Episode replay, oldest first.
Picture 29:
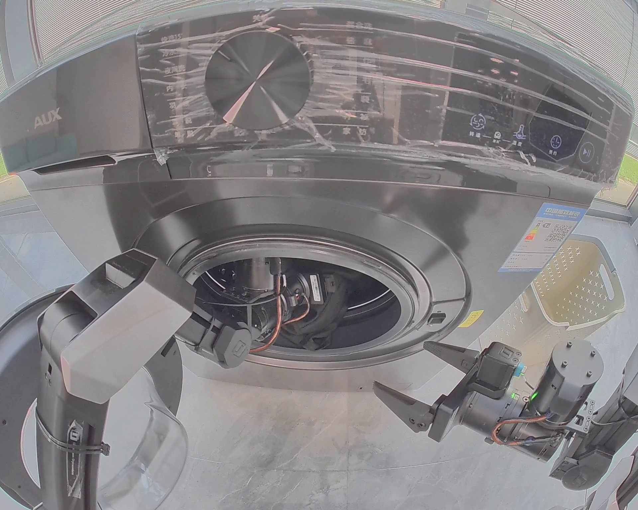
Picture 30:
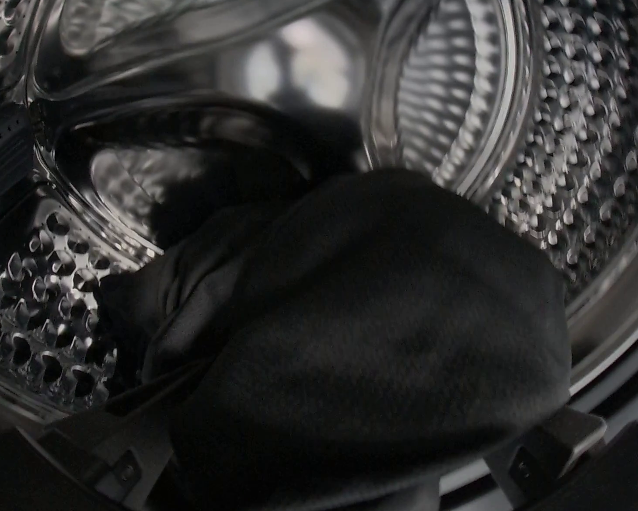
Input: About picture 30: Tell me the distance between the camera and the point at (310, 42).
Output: Roughly 108 mm.
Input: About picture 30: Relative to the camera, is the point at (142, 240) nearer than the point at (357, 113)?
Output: no
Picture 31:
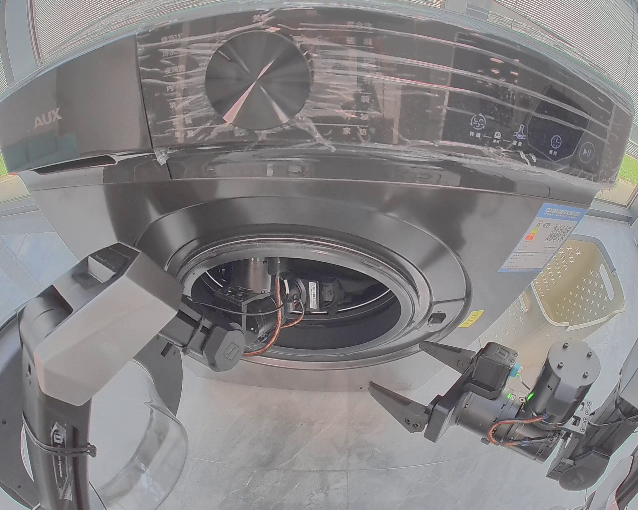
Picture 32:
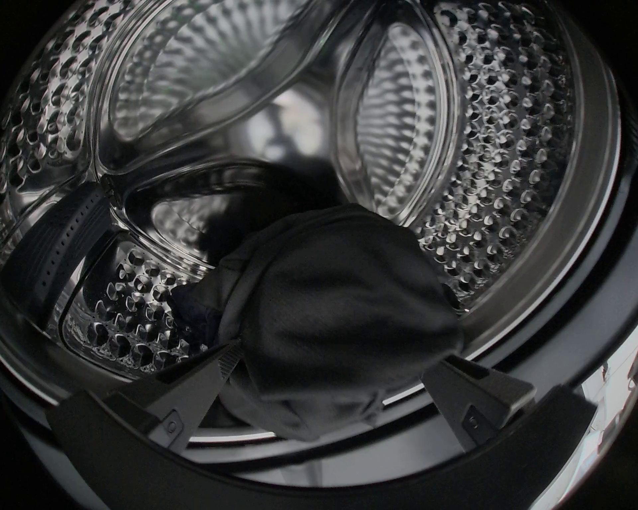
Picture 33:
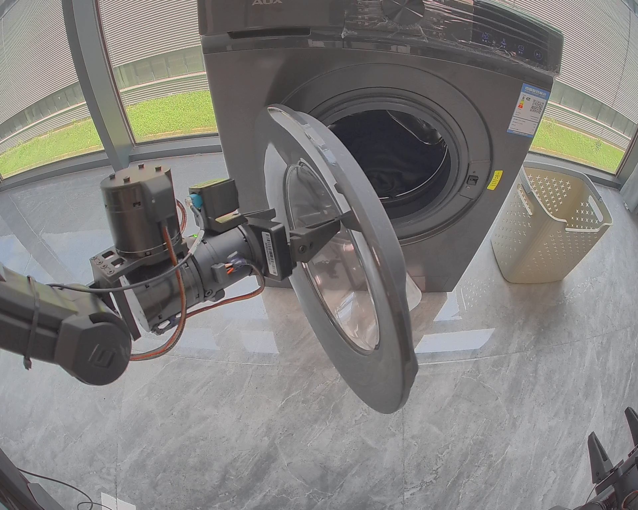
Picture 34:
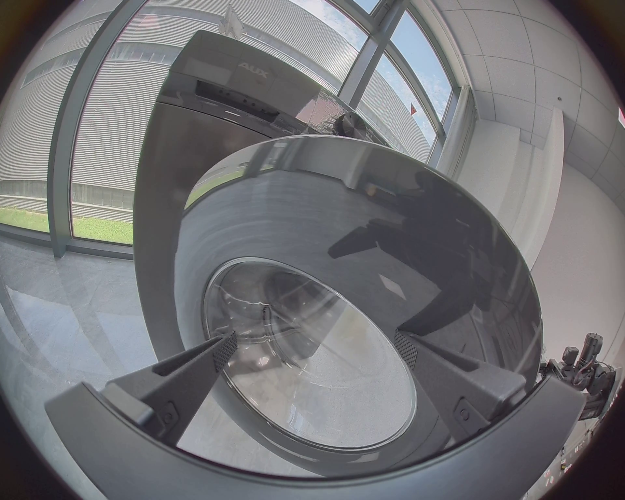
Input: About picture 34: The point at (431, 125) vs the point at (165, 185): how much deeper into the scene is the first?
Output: Depth difference is 1218 mm.
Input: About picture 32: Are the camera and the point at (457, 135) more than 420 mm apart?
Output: no
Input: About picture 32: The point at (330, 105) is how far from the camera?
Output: It's about 133 mm away.
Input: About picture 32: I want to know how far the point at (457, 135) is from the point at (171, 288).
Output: roughly 478 mm
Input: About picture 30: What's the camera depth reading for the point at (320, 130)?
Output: Roughly 151 mm.
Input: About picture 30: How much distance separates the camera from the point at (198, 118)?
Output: Depth: 135 mm.
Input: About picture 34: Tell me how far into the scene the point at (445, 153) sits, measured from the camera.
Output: I'd estimate 1441 mm.
